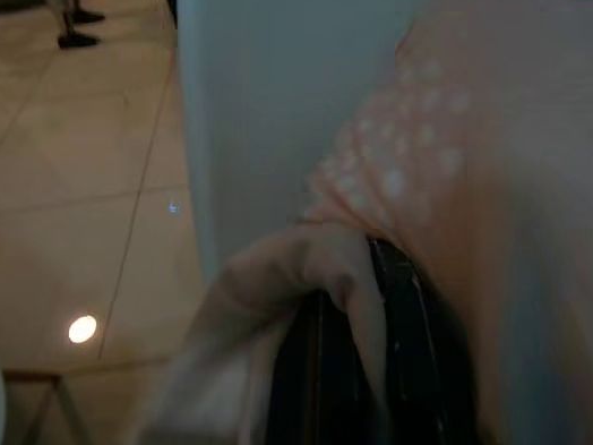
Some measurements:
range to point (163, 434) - 0.108 m.
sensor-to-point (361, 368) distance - 0.068 m.
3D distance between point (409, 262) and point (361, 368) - 0.024 m.
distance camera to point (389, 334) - 0.069 m.
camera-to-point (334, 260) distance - 0.081 m.
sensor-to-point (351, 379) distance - 0.067 m.
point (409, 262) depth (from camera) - 0.084 m.
